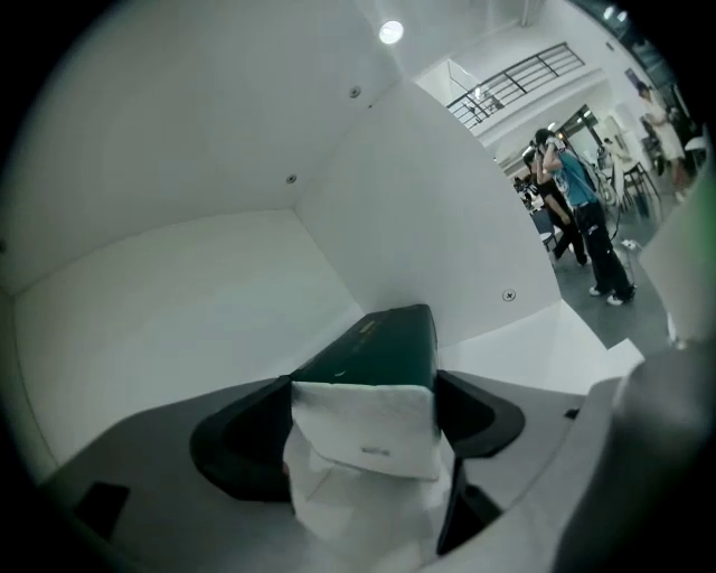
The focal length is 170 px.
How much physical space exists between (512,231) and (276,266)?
25.3 cm

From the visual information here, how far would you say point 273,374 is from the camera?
134 mm

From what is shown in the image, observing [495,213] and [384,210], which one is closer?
[495,213]

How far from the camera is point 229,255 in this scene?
0.487 ft

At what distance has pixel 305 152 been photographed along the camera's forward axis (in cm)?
15.9

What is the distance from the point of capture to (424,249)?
0.18 metres

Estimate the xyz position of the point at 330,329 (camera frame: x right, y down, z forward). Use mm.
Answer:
(-36, 48, 199)

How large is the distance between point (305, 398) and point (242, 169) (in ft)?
0.68

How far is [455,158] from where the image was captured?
12.5cm

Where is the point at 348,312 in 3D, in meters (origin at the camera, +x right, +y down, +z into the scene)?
(-0.016, 0.032, 0.231)

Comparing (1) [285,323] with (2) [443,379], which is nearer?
(2) [443,379]

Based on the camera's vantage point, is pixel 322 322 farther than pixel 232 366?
Yes

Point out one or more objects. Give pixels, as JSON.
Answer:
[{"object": "pack", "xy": [386, 347]}]

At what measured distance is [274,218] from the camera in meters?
0.21

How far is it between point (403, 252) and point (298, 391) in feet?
0.56

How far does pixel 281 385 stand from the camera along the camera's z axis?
0.08m

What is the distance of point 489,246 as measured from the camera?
0.14 metres

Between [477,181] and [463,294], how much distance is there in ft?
0.39
